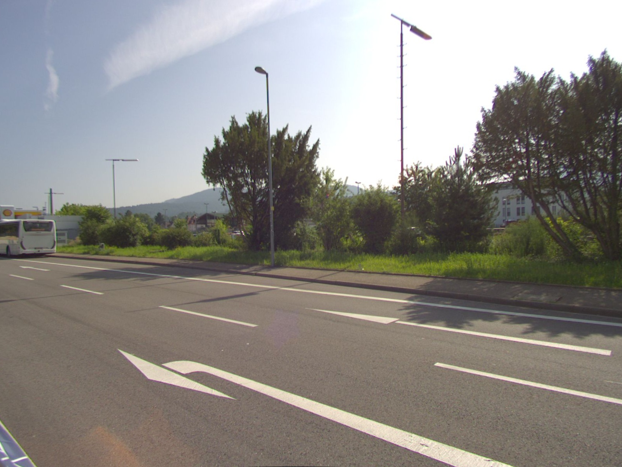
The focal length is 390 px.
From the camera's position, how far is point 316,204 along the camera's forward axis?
18.5 metres

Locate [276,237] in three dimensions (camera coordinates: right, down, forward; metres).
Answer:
(-1.85, 0.19, 20.86)

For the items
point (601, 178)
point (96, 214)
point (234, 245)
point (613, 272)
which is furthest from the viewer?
point (96, 214)

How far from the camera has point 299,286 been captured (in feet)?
37.6

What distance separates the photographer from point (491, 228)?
16069 mm

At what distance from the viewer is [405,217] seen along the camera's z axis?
55.3 feet

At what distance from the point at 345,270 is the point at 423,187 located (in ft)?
75.1

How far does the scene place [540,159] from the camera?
37.9ft

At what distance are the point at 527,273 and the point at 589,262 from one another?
2.19 m

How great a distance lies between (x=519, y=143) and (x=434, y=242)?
5.90 metres

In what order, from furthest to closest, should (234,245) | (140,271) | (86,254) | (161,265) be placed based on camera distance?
1. (86,254)
2. (234,245)
3. (161,265)
4. (140,271)

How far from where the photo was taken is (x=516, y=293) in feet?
28.8

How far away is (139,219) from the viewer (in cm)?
3325

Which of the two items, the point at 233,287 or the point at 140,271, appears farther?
the point at 140,271

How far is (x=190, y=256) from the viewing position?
22.2m

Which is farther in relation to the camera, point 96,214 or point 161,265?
point 96,214

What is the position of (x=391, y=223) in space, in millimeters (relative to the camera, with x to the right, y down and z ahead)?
(3523, -406, 17261)

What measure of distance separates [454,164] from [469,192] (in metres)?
1.60

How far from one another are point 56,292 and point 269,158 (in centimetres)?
1093

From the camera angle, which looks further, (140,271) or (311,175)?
(311,175)

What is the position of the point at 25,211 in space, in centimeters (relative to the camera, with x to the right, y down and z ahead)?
(-4254, -322, 5597)

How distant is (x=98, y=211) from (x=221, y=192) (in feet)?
127

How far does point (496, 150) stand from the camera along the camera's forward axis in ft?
42.5
